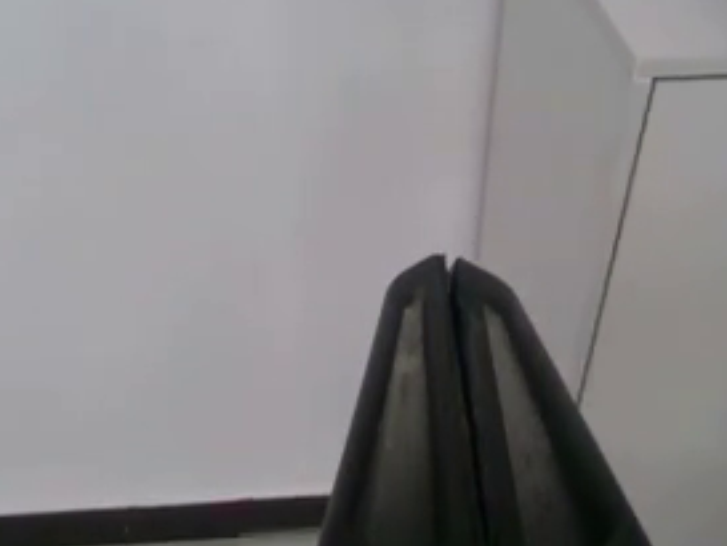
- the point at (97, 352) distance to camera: 0.78 m.
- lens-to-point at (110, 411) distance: 0.83 m.
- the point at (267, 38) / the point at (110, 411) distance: 0.41 m.
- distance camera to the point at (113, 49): 0.61 m.
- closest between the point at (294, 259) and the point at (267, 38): The point at (267, 38).
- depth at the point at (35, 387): 0.80 m.
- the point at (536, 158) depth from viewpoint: 0.53 m.
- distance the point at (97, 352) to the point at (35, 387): 0.08 m.
